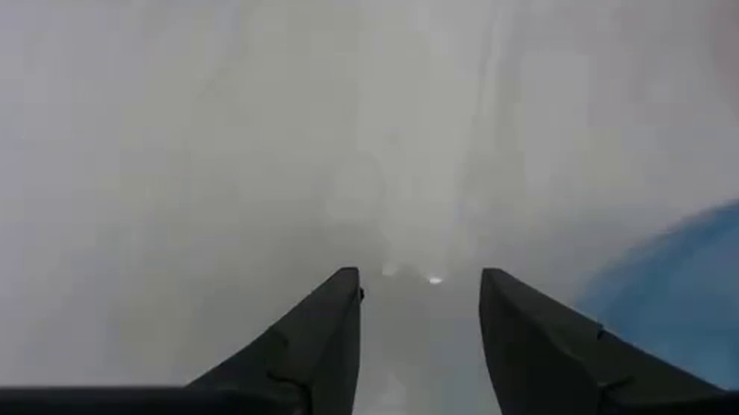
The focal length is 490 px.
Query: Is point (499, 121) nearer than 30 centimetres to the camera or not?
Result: yes
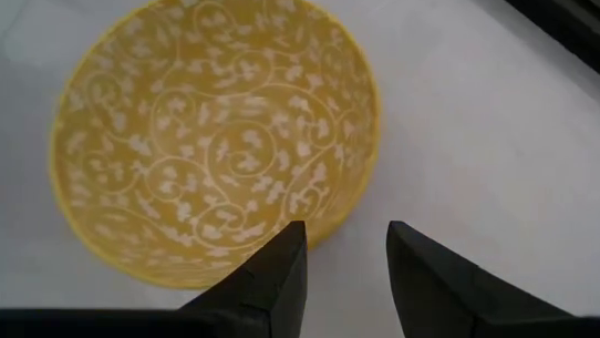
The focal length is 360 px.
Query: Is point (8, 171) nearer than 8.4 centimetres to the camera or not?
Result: no
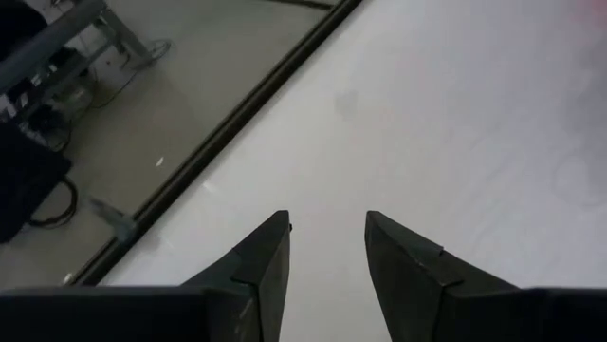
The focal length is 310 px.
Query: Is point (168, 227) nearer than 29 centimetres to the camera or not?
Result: no
